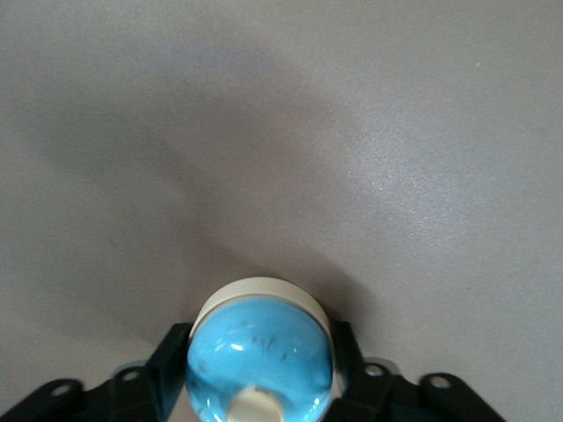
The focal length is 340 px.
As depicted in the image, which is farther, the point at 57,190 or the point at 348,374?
the point at 57,190

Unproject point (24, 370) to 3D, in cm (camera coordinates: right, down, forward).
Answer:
(-12.2, 7.5, 15.9)

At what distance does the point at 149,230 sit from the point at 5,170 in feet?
0.209

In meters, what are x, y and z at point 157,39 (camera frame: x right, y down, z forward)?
(-0.048, -0.066, 0.129)

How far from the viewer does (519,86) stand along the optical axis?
13.1 cm

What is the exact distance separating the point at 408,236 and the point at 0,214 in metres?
0.174

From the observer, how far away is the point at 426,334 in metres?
0.154

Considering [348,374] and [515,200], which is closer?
[348,374]

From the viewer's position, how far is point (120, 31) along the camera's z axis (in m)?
0.129

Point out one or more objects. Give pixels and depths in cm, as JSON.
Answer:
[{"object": "glossy blue bell", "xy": [260, 356], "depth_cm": 11.8}, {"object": "matte brown table", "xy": [396, 132], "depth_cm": 13.5}]

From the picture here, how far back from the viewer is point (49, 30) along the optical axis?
0.129 m

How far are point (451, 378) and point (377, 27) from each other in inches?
4.88

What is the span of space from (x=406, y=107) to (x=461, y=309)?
9.2 cm

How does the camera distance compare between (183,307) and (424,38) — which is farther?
(183,307)

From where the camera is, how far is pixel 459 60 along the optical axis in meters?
0.129

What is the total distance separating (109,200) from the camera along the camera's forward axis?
14.2 centimetres

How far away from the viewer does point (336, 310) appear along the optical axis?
151 millimetres

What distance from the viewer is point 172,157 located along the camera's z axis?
0.453ft
